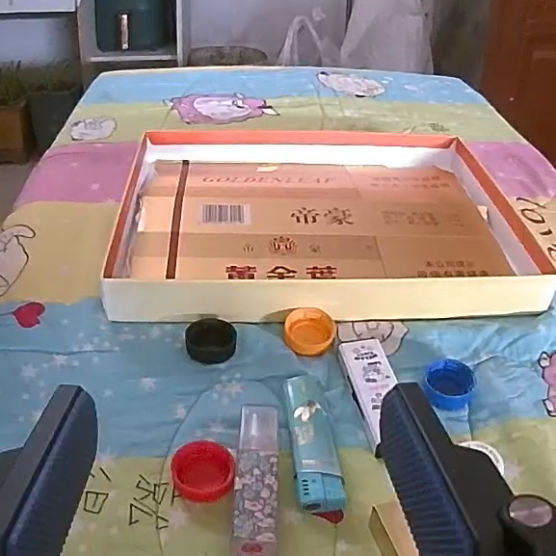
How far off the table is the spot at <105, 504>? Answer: 0 cm
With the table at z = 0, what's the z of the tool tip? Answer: 14 cm
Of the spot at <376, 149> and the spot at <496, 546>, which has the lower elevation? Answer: The spot at <376, 149>
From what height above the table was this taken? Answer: 25 cm
